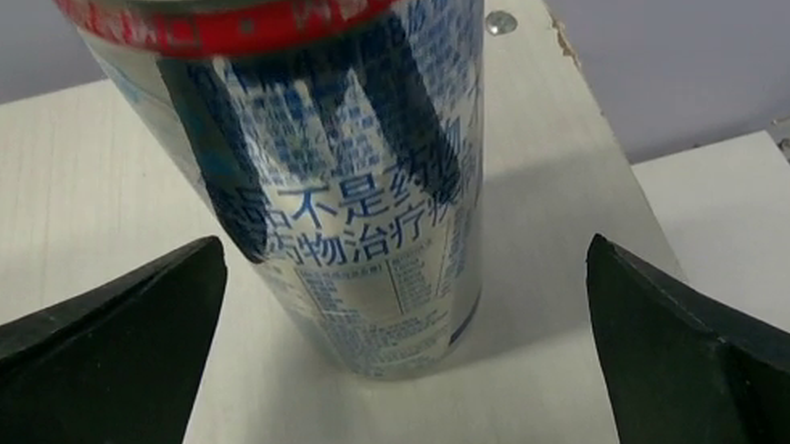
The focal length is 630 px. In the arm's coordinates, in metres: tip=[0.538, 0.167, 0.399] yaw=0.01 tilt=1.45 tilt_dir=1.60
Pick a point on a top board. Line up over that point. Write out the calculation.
Top board: at (42, 195)
Where the gripper would land: (402, 253)
Gap right in the picture ≈ -0.123 m
Gap up in the picture ≈ 0.038 m
Picture right, in the arm's axes = (cos(yaw), sin(yaw)) = (cos(0.01), sin(0.01)) = (1.000, 0.010)
Picture up, in the arm's axes = (-sin(yaw), cos(yaw)) = (-0.010, 1.000)
Move = gap right × picture right + gap up × picture up = -0.123 × (1.000, 0.010) + 0.038 × (-0.010, 1.000) = (-0.123, 0.037) m
New position = tip + move = (0.538, 0.167) + (-0.123, 0.037) = (0.415, 0.204) m
Distance to move = √((-0.123)² + 0.037²) = 0.128 m
Already lined up (within 0.02 m)? 0.128 ≥ 0.02, so no
